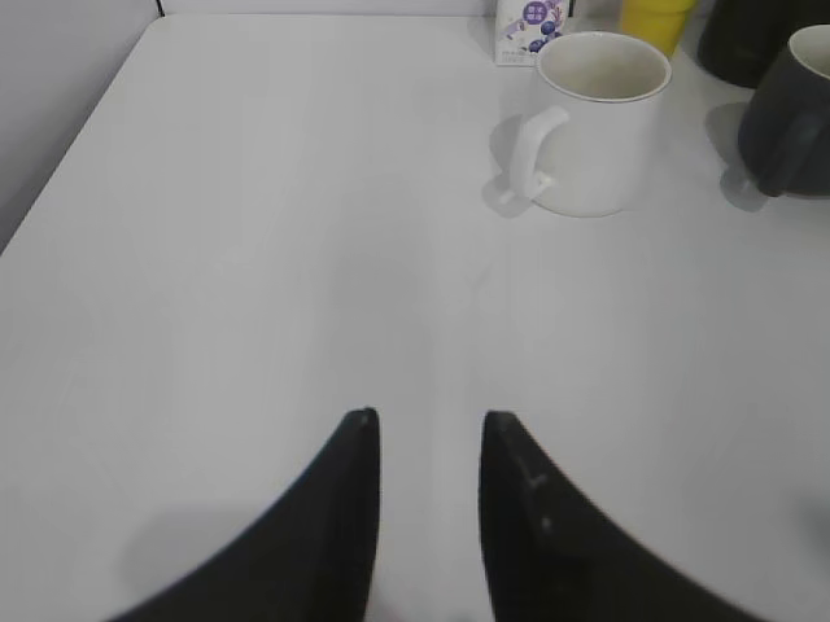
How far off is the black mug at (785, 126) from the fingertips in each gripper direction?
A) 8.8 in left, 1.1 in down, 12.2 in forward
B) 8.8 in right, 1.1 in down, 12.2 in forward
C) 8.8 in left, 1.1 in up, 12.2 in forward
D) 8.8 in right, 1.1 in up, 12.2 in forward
D) 8.8 in right, 1.1 in up, 12.2 in forward
